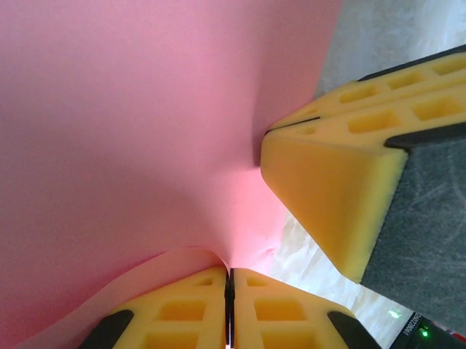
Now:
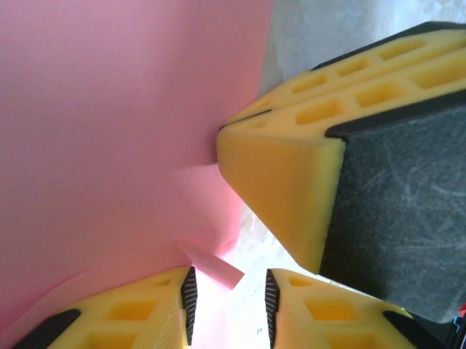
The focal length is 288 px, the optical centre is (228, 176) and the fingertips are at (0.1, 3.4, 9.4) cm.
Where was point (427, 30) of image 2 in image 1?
out of view
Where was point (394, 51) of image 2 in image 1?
[448, 67]
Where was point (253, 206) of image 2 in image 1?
[295, 211]
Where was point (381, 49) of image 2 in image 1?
[435, 64]
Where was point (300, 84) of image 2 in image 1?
[348, 94]
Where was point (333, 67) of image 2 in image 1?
[384, 79]
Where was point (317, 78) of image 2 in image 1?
[366, 89]
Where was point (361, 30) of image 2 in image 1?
[410, 47]
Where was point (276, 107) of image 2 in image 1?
[324, 115]
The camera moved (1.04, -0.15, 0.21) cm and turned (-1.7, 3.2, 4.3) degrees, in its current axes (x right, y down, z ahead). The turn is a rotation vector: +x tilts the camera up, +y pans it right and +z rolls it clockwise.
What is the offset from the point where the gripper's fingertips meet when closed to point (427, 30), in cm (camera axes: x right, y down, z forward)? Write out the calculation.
Same point in image 1: out of view, so can't triangulate
Depth by eye ≈ 7.5 cm
Right of the camera = (x − centre x) × depth / focal length = (427 − 228) × 7.5 / 288 = 5.2 cm
Down from the camera = (y − centre y) × depth / focal length = (30 − 176) × 7.5 / 288 = -3.8 cm
From the fingertips = (right, down, depth) − fingertips = (5.2, -3.8, 7.5) − (0.1, 3.4, 9.4) = (5.1, -7.2, -1.9) cm
Between the fingers? no
